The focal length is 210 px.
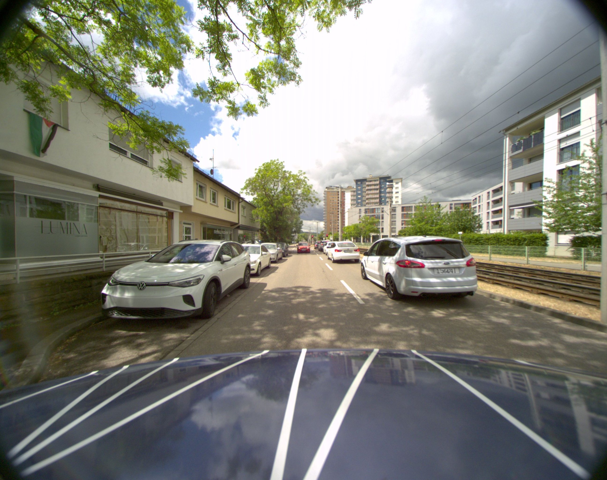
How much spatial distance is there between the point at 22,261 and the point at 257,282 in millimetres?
6892

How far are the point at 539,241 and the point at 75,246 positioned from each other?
28.3 m

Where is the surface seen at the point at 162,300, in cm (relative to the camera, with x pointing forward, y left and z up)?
(363, 243, -98)

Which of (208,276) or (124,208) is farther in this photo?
(124,208)

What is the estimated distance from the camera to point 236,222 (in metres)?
23.6

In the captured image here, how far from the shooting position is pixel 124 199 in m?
9.82

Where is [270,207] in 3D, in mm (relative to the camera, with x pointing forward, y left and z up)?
(25864, 4141, 4248)

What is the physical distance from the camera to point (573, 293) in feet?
22.3

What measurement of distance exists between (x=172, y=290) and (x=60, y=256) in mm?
6791

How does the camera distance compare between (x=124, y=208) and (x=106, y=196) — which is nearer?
(x=106, y=196)

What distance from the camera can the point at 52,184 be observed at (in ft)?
23.6

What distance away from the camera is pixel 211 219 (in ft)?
63.1

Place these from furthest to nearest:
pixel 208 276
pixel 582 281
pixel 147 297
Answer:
pixel 582 281 → pixel 208 276 → pixel 147 297

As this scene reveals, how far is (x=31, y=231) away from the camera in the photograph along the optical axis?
6415 mm

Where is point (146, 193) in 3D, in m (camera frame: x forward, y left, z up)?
(10.18, 7.58, 2.31)

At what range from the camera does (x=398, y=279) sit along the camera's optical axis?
5059 millimetres

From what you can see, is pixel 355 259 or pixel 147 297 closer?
pixel 147 297

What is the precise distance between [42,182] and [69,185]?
0.81m

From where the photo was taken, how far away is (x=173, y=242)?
1395 centimetres

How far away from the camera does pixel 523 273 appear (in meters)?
11.3

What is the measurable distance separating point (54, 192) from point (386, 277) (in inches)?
422

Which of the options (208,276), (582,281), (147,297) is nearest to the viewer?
(147,297)

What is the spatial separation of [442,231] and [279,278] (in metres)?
27.8
